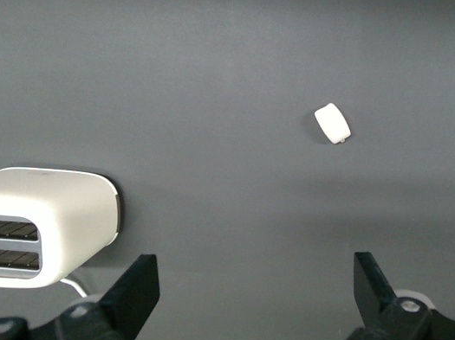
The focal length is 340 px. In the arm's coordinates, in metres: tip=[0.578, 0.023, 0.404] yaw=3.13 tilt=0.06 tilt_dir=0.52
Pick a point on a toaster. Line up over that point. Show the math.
Toaster: pixel (50, 222)
Spot straight below the gripper: (284, 156)
Offset right in the image ≈ -0.294 m
Offset up in the image ≈ -0.057 m
Image right, in the arm's axes = (cos(yaw), sin(yaw)) = (cos(3.13), sin(3.13)) = (-1.000, 0.012)
Image up, in the arm's axes = (-sin(yaw), cos(yaw)) = (-0.012, -1.000)
Move = offset right × image right + offset up × image up = -0.294 × (-1.000, 0.012) + (-0.057) × (-0.012, -1.000) = (0.295, 0.053) m
New position = tip + move = (0.578, 0.023) + (0.295, 0.053) = (0.873, 0.076) m
Distance to move = √(0.295² + 0.053²) = 0.300 m
Lined up before the move (within 0.02 m)? 0.300 ≥ 0.02, so no
